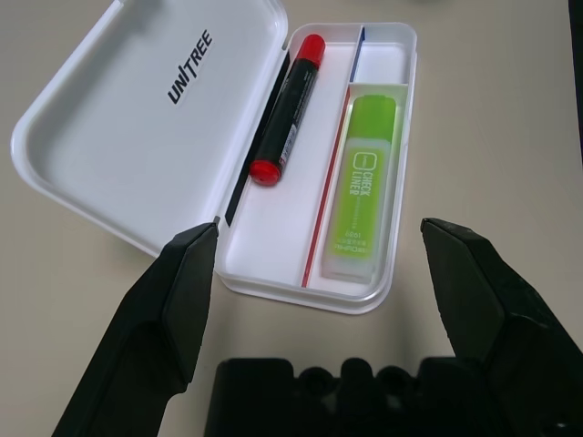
<question>Pixel (183, 418) or pixel (519, 207), which one's closer?</question>
<answer>pixel (183, 418)</answer>
<question>From this vantage point, how far off is pixel (484, 32)? Answer in inches.</question>
<answer>9.9</answer>
<question>How far is pixel (183, 418) from pixel (56, 305)? Answer in inches.</question>
<answer>3.6</answer>
<question>Please compute the straight-line distance between pixel (496, 163) and pixel (135, 61). Answer in inches.</question>
<answer>7.5</answer>
